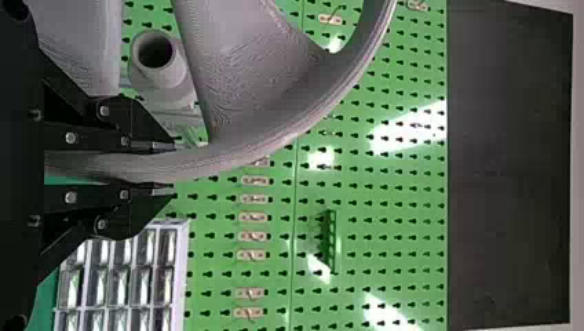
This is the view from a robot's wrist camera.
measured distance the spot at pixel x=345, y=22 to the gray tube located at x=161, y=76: 80.2 cm
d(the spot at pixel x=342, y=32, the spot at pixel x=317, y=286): 75.6 cm
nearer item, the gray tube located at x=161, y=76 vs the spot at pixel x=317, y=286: the gray tube located at x=161, y=76
